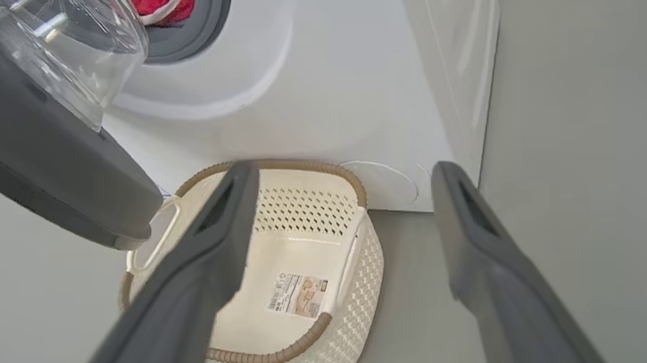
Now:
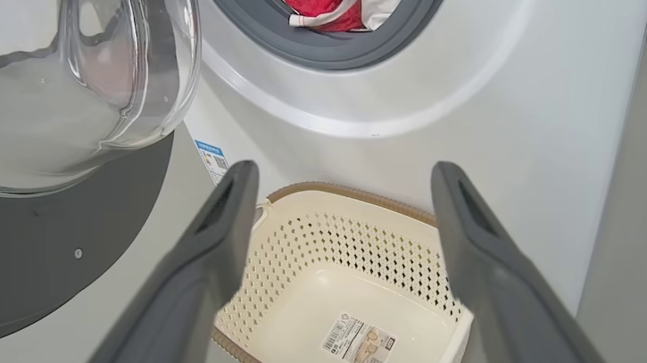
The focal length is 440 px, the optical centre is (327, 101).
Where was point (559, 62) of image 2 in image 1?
out of view
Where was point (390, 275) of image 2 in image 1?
[305, 225]
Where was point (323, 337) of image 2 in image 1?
[267, 300]
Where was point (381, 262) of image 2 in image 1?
[294, 217]
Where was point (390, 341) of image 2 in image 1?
[324, 283]
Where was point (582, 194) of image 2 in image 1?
[415, 107]
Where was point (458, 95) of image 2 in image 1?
[284, 52]
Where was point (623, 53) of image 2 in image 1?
out of view
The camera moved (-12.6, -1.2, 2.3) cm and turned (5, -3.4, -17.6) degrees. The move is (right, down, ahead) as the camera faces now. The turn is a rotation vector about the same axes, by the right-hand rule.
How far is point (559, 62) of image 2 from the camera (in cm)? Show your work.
Same point in image 1: out of view, so can't triangulate
Estimated depth ≈ 32.9 cm
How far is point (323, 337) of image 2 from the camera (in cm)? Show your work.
Same point in image 1: (267, 300)
Lens distortion: small
With the camera's turn undone = (267, 300) rotated by (-5, 3.4, 17.6) degrees = (226, 320)
Parallax in x = 226 − 323 = -97 px
Pixels from centre = 226 − 327 = -101 px
Depth = (focal length × move right − pixels from centre × move ahead) ÷ parallax = (440 × (-12.6) − (-101) × 2.3) ÷ (-97) = (-5544 − (-232.3)) ÷ (-97) = -5311.7 ÷ (-97) = 54.8 cm
